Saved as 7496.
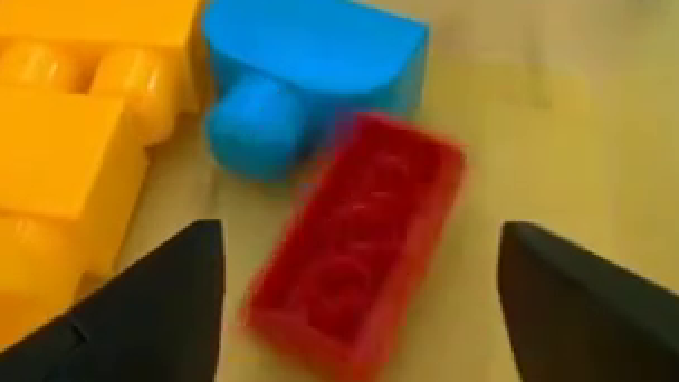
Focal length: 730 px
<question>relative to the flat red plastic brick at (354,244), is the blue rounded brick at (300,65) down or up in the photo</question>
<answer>up</answer>
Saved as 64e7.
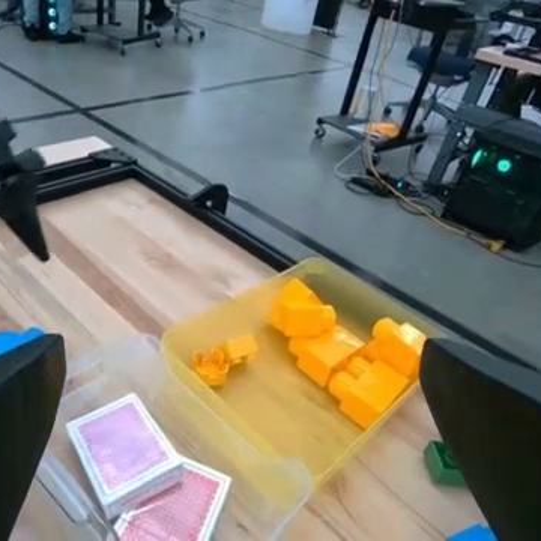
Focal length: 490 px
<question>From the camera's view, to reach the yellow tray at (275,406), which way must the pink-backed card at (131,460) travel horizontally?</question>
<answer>right</answer>
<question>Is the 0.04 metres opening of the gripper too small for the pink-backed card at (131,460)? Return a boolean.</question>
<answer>True</answer>
